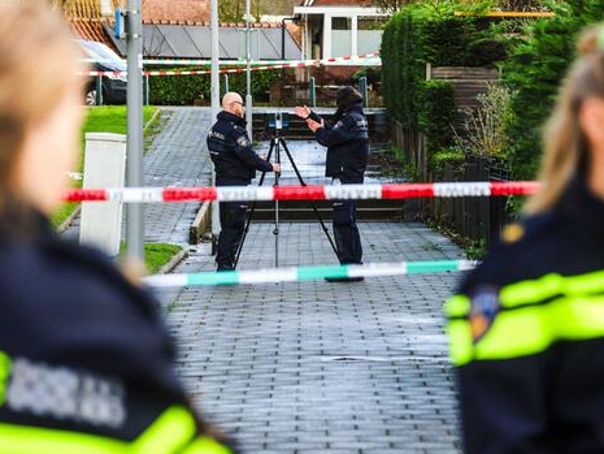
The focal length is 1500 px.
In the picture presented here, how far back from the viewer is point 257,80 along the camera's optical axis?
42022mm

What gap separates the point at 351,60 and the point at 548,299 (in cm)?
3692

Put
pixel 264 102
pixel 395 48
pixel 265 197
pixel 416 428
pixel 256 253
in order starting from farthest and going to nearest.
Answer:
1. pixel 264 102
2. pixel 395 48
3. pixel 256 253
4. pixel 265 197
5. pixel 416 428

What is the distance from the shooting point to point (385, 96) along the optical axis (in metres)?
33.1

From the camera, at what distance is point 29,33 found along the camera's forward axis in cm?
199

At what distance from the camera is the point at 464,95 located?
2501cm

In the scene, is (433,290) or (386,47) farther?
(386,47)

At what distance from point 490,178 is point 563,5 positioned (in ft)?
24.7

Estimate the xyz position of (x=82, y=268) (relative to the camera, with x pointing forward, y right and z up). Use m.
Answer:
(1.97, -0.29, -0.05)

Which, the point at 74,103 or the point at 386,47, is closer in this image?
the point at 74,103

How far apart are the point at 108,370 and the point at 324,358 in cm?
800

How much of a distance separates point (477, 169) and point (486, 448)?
16.1 m

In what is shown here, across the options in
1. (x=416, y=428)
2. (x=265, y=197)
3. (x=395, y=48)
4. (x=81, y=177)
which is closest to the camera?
(x=416, y=428)

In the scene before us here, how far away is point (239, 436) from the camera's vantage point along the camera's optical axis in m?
7.61

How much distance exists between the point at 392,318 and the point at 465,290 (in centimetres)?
913

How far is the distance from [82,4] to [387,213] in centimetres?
951

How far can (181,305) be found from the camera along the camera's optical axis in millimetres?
13038

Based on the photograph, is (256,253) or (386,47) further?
(386,47)

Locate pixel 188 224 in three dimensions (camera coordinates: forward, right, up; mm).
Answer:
(21805, -1636, 38)

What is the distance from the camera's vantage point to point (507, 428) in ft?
8.31

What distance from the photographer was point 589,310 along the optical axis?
2.59 metres

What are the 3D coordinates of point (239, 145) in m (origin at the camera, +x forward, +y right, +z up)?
(15.13, -0.63, 0.82)

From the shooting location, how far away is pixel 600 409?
101 inches
